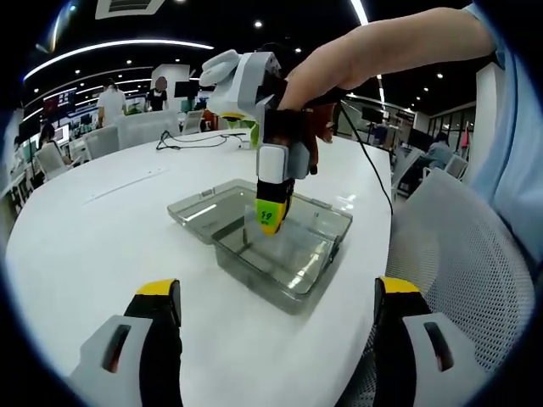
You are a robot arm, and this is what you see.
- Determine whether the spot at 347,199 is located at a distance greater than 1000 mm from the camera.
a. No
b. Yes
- a
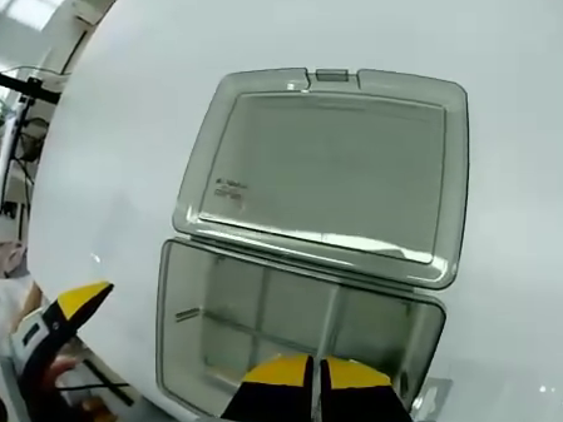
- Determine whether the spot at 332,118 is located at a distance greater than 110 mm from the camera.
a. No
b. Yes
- b
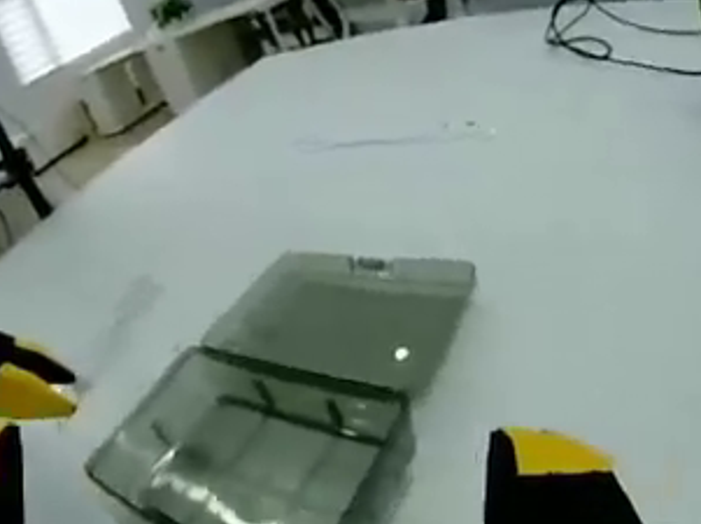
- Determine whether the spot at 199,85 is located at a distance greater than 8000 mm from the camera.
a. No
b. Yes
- a
